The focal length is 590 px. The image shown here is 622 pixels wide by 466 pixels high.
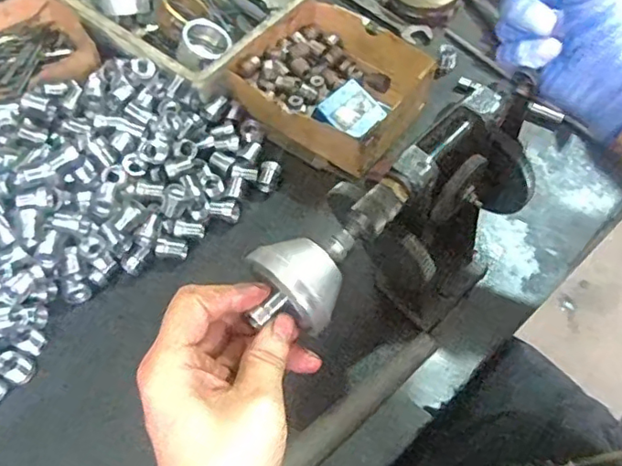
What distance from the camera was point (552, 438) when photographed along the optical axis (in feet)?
1.678

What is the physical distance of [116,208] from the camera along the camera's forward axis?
48.5cm

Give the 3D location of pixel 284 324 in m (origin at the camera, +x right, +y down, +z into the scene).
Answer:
(-0.013, 0.046, 0.292)

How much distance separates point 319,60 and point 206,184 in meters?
0.178

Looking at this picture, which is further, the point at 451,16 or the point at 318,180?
the point at 451,16

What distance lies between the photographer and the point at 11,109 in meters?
0.537

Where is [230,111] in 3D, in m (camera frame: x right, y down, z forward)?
(-0.076, -0.116, 0.566)

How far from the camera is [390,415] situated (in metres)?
0.429

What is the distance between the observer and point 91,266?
479 millimetres

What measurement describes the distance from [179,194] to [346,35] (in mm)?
243

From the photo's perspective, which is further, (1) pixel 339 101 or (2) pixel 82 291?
(1) pixel 339 101

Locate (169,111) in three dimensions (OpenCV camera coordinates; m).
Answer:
(-0.127, -0.109, 0.536)

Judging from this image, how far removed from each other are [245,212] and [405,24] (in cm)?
29.2

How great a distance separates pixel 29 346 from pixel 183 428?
26.8 cm

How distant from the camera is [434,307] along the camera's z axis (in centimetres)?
46.8

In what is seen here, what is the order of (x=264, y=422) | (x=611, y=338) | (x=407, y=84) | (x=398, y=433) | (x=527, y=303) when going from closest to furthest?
(x=264, y=422) → (x=398, y=433) → (x=527, y=303) → (x=407, y=84) → (x=611, y=338)

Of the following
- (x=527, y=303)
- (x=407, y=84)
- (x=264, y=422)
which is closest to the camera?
(x=264, y=422)

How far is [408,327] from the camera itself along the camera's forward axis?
46.1 centimetres

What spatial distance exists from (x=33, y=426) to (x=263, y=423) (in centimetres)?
26.8

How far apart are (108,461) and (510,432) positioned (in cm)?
33.9

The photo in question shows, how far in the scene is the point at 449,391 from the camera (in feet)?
1.437

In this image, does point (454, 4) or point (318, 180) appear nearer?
point (318, 180)

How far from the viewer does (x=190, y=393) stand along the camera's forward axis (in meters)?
0.253
